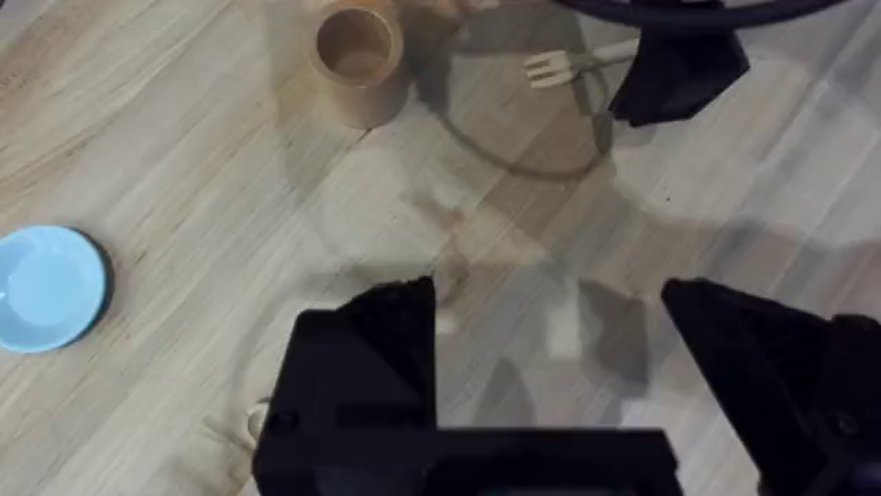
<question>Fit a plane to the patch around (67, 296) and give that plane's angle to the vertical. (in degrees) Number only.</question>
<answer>86</answer>
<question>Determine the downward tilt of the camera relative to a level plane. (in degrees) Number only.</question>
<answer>80</answer>
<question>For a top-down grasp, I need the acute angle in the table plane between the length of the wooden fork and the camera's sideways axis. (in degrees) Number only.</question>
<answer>15</answer>
